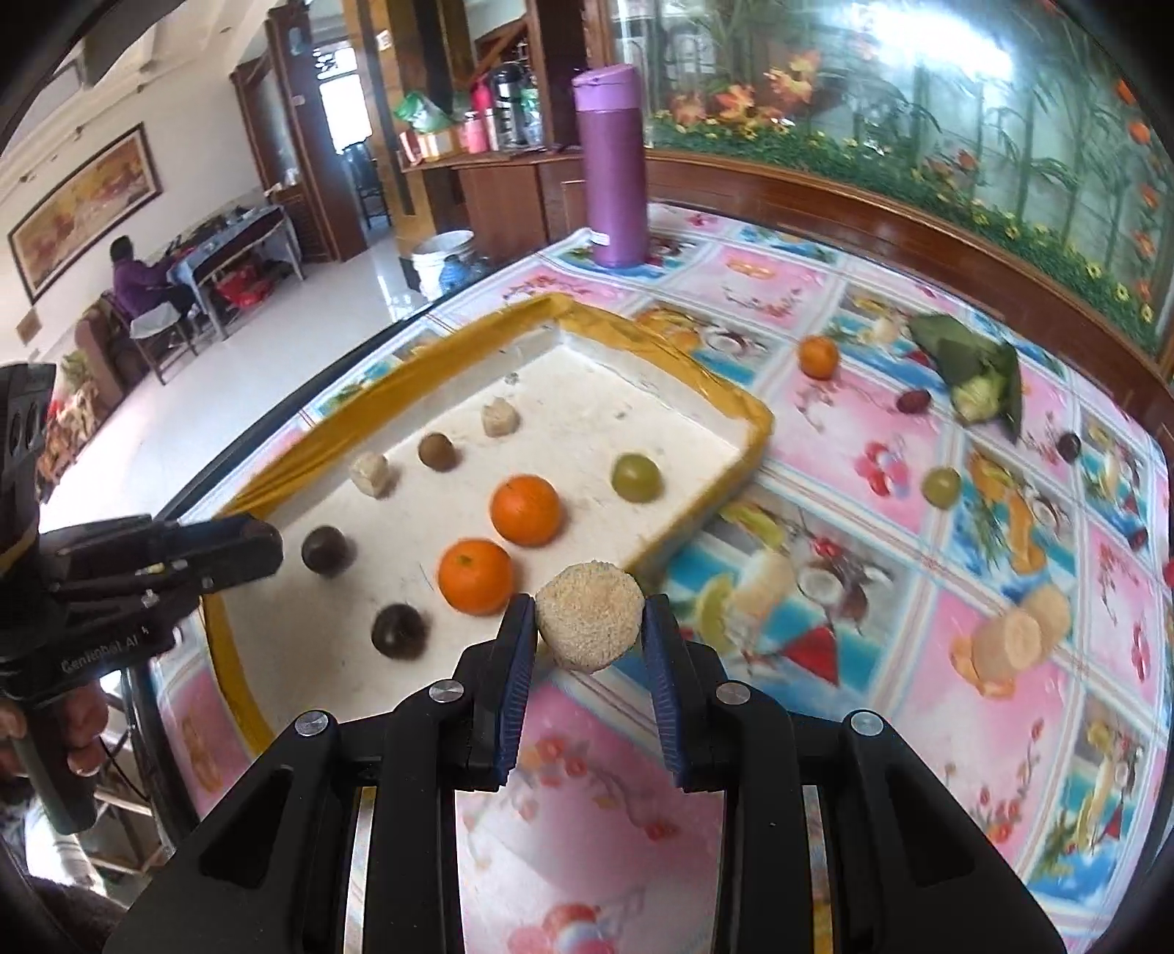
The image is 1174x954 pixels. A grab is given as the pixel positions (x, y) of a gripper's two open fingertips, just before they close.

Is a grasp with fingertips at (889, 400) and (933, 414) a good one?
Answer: Yes

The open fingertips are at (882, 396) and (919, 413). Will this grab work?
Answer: No

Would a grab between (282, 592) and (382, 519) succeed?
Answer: Yes

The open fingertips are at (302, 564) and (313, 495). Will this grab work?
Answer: No

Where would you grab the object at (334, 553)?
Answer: [[303, 589], [360, 528]]

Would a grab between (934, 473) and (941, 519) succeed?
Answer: Yes

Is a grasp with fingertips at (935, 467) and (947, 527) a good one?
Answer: Yes

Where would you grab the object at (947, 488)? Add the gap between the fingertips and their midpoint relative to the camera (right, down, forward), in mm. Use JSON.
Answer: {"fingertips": [[904, 464], [971, 522]], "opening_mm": 58, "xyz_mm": [215, 2, 211]}

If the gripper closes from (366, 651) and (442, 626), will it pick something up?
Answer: Yes

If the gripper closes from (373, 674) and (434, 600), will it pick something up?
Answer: Yes

